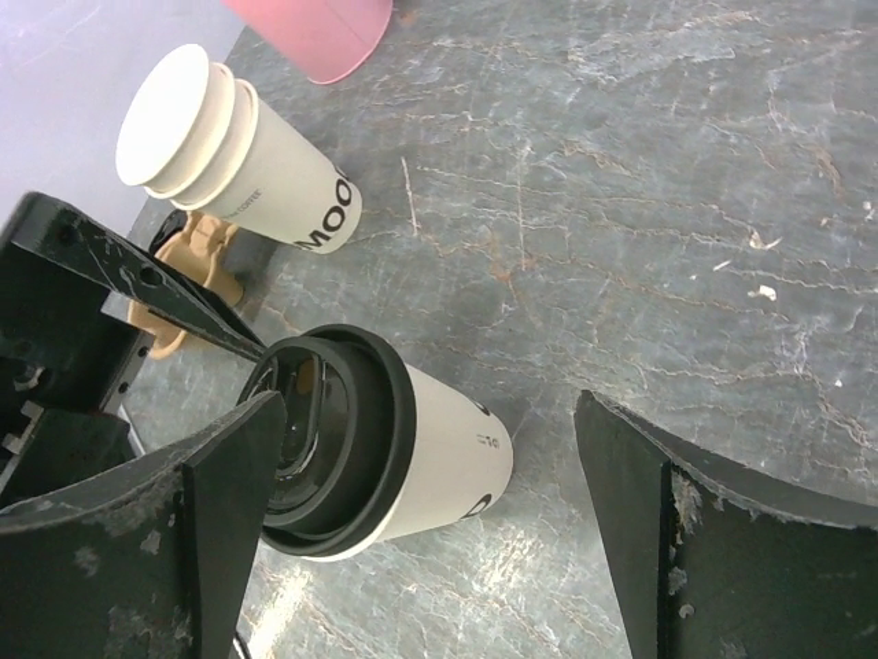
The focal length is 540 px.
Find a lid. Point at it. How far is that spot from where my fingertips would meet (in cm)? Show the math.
Where the fingertips would meet: at (429, 405), depth ≈ 14.9 cm
Lid: at (166, 106), depth ≈ 30.3 cm
Forward = object depth − fingertip depth = 30.3 − 14.9 = 15.4 cm
Right of the fingertips ≈ -15.2 cm
Down from the fingertips ≈ -14.9 cm
Distance = √(forward² + right² + down²) = √(15.4² + (-15.2)² + (-14.9)²) = 26.3 cm
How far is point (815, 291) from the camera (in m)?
0.227
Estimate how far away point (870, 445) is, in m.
0.204
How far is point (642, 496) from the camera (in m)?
0.104
